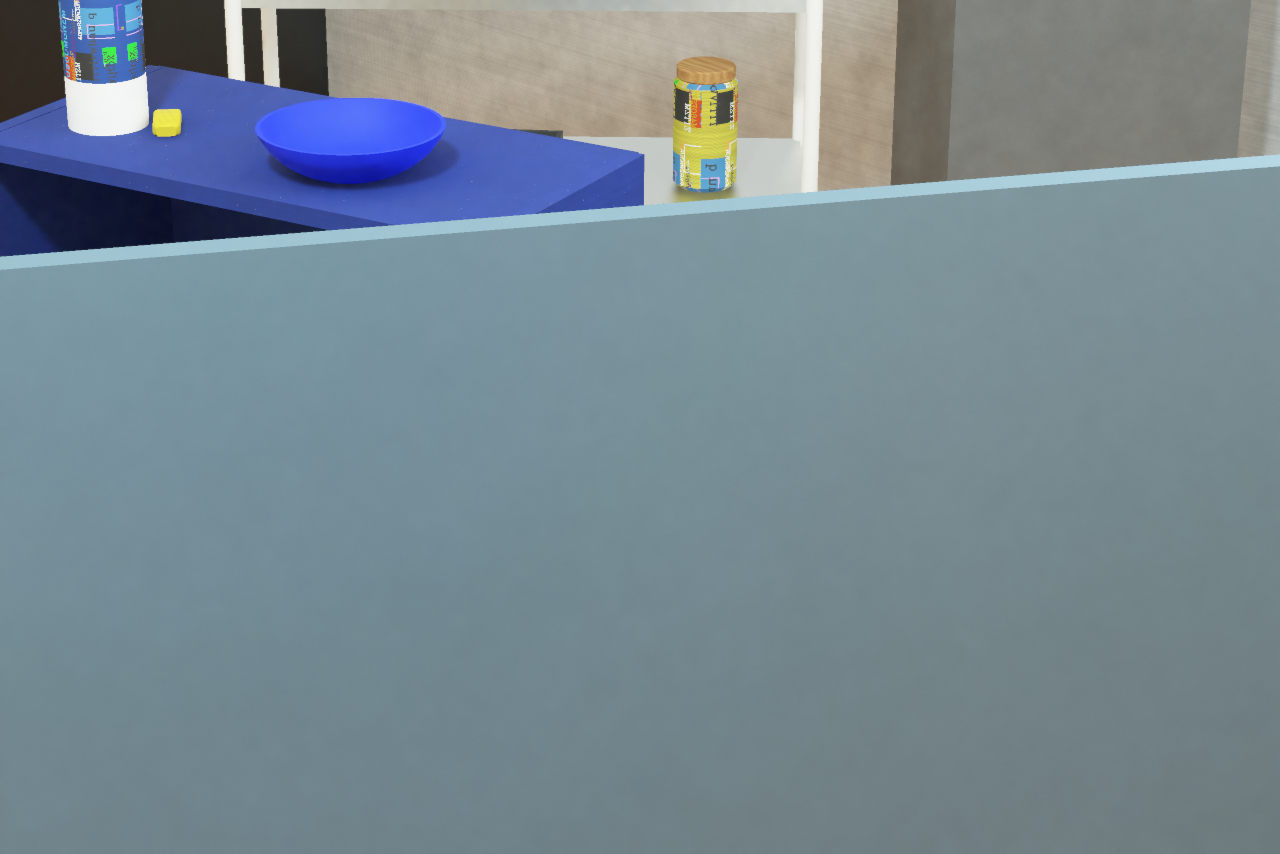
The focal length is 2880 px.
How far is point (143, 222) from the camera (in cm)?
231.6
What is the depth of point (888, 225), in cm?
161.4
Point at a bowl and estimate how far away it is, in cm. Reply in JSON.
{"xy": [351, 138], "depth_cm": 210.2}
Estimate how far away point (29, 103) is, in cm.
564.0
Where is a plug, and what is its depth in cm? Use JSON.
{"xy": [167, 122], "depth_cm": 213.2}
